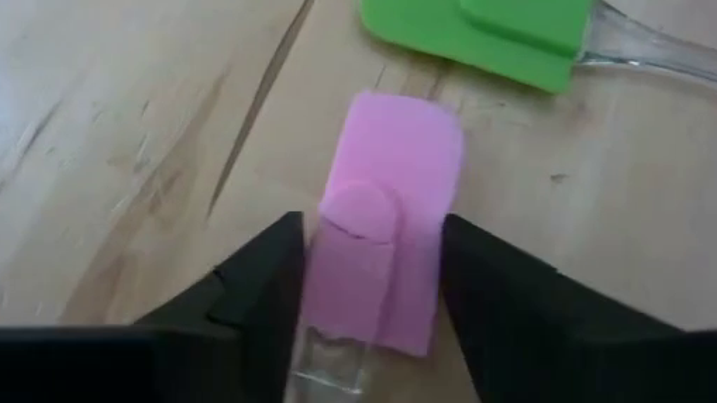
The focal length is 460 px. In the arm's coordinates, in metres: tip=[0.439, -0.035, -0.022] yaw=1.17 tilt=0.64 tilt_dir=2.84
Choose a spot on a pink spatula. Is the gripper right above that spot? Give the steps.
Pink spatula: pixel (385, 213)
Where the gripper would land: (371, 232)
Gap right in the image ~ 0.004 m
Gap up in the image ~ 0.004 m
Image right, in the arm's axes = (cos(yaw), sin(yaw)) = (cos(1.17), sin(1.17)) = (0.390, 0.921)
Image up, in the arm's axes = (-sin(yaw), cos(yaw)) = (-0.921, 0.390)
Move = gap right * image right + gap up * image up = 0.004 * (0.390, 0.921) + 0.004 * (-0.921, 0.390) = (-0.002, 0.005) m
Target = tip + move = (0.439, -0.035) + (-0.002, 0.005) = (0.437, -0.030) m
Length of the move = sqrt((-0.002)**2 + 0.005**2) = 0.005 m
Lined up (within 0.02 m)? 0.005 < 0.02, so yes
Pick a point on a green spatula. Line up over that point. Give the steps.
Green spatula: pixel (474, 13)
Where the gripper would land: (371, 232)
Gap right in the image ~ 0.028 m
Gap up in the image ~ 0.053 m
Image right, in the arm's axes = (cos(yaw), sin(yaw)) = (cos(1.17), sin(1.17)) = (0.390, 0.921)
Image up, in the arm's axes = (-sin(yaw), cos(yaw)) = (-0.921, 0.390)
Move = gap right * image right + gap up * image up = 0.028 * (0.390, 0.921) + 0.053 * (-0.921, 0.390) = (-0.038, 0.046) m
Target = tip + move = (0.439, -0.035) + (-0.038, 0.046) = (0.401, 0.011) m
Length of the move = sqrt((-0.038)**2 + 0.046**2) = 0.060 m
Lined up before the move (within 0.02 m)? 0.060 >= 0.02, so no
